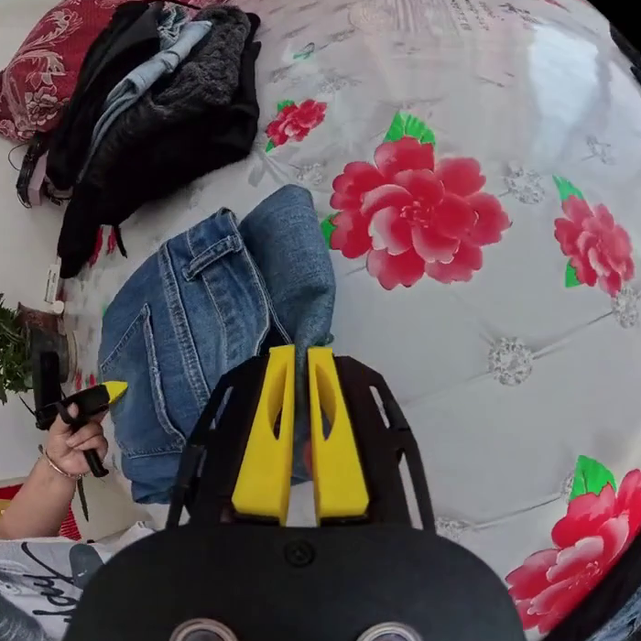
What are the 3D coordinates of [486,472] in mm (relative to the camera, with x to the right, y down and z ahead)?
(159, 132, 184)

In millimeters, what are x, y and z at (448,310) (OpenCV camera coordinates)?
(117, -11, 222)

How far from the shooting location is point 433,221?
0.235 m

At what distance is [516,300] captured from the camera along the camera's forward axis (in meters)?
0.196

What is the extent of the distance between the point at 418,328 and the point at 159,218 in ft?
1.712

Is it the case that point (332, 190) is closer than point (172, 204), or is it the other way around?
point (332, 190)

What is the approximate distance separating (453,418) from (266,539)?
21.8 centimetres

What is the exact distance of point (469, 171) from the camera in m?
0.220

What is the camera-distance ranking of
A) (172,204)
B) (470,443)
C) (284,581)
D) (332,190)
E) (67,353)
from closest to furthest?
(284,581)
(470,443)
(332,190)
(172,204)
(67,353)

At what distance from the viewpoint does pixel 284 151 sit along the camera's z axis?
0.323 m

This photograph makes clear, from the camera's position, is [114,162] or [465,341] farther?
[114,162]

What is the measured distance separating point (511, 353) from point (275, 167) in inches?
14.04

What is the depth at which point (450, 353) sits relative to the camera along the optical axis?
21.7 cm

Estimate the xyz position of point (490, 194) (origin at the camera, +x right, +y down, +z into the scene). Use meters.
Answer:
(0.168, -0.127, 0.210)

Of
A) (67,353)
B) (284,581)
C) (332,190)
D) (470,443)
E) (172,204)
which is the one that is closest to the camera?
(284,581)

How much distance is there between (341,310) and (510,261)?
17.4cm

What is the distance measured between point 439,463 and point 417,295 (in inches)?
6.29

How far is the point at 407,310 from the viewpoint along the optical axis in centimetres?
23.9

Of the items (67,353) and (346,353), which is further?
(67,353)

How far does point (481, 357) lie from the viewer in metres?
0.205

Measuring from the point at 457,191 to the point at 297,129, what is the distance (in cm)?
23.8

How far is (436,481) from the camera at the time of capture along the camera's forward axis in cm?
20.2

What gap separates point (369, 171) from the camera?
267 mm
